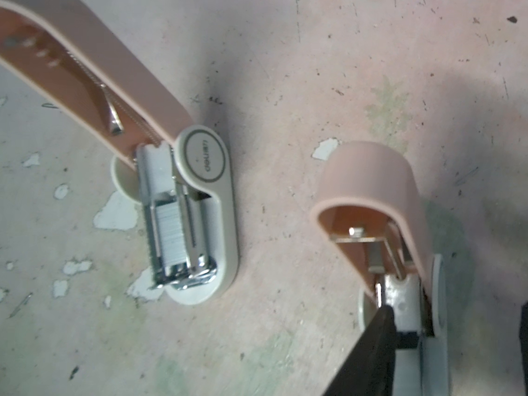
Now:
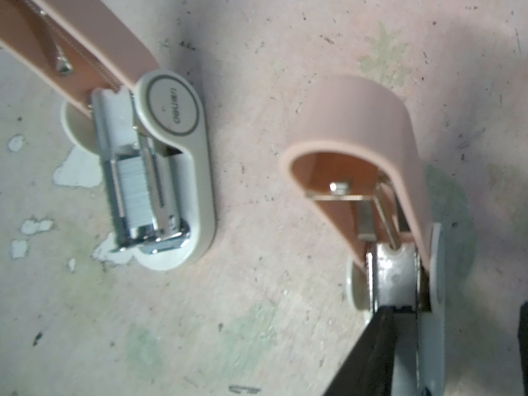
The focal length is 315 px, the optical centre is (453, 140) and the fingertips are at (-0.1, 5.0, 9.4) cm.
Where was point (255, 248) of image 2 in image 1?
[274, 281]
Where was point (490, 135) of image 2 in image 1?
[483, 172]
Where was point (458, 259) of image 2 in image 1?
[458, 287]
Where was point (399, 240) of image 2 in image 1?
[405, 271]
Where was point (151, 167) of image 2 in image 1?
[185, 211]
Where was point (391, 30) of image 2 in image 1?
[394, 82]
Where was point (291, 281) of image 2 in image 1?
[306, 311]
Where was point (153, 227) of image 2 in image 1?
[185, 266]
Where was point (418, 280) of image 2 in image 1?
[422, 307]
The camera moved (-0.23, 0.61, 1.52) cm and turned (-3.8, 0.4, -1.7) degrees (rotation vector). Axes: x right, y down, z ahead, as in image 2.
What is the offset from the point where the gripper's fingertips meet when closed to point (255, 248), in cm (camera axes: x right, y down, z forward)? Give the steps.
In image 1: (274, 281)
Lens distortion: small
Without the rotation = (274, 281) rotated by (3.8, -0.4, 1.7) degrees = (272, 252)
Parallax in x = 272 − 255 = 17 px
Pixels from centre = 272 − 453 = -181 px
Depth = (focal length × move right − pixels from centre × move ahead) ÷ parallax = (315 × (-0.23) − (-181) × 1.52) ÷ 17 = (-72.45 − (-275.12)) ÷ 17 = 202.67 ÷ 17 = 11.9 cm
Right of the camera ≈ -7.5 cm
Down from the camera ≈ 3.8 cm
From the fingertips = (right, down, depth) − fingertips = (-7.5, 3.8, 11.9) − (-0.1, 5.0, 9.4) = (-7.4, -1.2, 2.5) cm
Is that point where the fingertips would close? no
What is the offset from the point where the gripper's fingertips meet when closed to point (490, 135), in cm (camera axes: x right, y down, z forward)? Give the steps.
In image 1: (483, 172)
Lens distortion: small, but non-square pixels can throw off triangulation
Estimated depth ≈ 12.0 cm
Right of the camera = (x − centre x) × depth ÷ focal length = (490 − 453) × 12.0 ÷ 315 = 1.4 cm
Down from the camera = (y − centre y) × depth ÷ focal length = (135 − 140) × 12.0 ÷ 315 = -0.2 cm
From the fingertips = (right, down, depth) − fingertips = (1.4, -0.2, 12.0) − (-0.1, 5.0, 9.4) = (1.5, -5.2, 2.6) cm
Is that point where the fingertips would close? no
